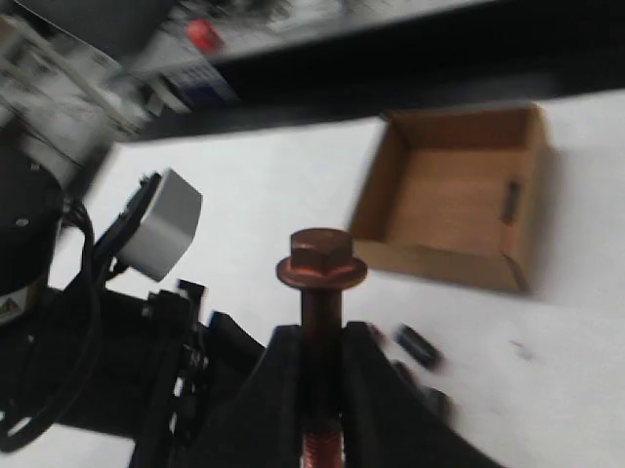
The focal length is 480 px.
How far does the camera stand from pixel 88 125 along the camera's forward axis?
2730 millimetres

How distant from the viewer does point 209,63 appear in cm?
81.0

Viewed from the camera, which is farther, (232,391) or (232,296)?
(232,296)

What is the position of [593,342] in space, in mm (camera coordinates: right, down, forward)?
(191, 87, 334)

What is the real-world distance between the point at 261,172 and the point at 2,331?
0.466 m

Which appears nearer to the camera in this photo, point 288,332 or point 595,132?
point 288,332

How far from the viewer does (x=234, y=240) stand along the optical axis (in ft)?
1.934

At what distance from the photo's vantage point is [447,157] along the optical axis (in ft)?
1.637

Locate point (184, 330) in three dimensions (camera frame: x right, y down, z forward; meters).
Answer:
(-0.065, 0.055, 0.235)

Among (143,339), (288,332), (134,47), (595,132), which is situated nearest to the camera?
(288,332)

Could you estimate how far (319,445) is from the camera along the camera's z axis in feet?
0.352

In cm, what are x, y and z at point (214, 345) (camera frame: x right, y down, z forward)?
(-5.1, 6.5, 24.2)

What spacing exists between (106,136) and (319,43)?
2.567 metres

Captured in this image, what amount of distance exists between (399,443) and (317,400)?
0.039 m

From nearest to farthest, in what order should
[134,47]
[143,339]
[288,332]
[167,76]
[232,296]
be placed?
1. [288,332]
2. [143,339]
3. [232,296]
4. [167,76]
5. [134,47]

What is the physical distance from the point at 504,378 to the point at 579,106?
274 mm

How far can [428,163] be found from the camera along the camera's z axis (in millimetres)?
508

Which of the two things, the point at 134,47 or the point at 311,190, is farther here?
the point at 134,47

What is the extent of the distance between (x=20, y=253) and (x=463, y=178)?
39.0 centimetres

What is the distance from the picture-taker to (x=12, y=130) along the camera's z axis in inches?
103.15

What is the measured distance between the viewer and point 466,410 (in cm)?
34.8

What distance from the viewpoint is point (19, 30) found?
8.206ft

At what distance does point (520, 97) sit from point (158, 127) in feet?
2.143
